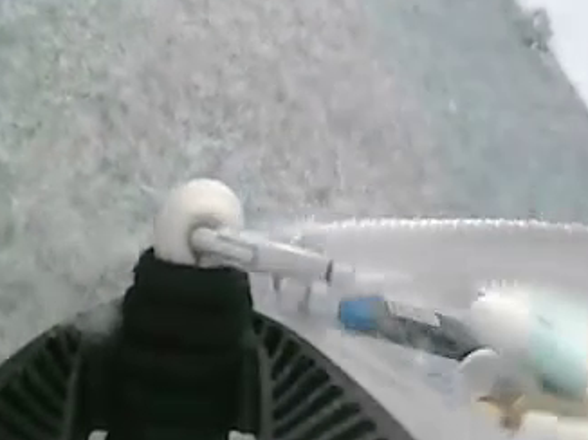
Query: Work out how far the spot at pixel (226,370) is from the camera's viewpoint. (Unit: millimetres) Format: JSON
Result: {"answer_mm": 120}
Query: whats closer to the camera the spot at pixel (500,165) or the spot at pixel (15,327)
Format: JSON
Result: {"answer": "spot at pixel (15,327)"}
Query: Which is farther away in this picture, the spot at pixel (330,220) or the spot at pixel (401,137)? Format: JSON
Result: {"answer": "spot at pixel (401,137)"}
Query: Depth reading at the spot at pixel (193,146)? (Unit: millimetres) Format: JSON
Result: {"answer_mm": 290}
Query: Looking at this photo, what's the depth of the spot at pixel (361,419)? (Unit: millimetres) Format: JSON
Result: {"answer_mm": 102}
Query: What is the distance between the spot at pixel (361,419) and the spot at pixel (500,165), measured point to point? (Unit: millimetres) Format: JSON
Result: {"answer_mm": 332}
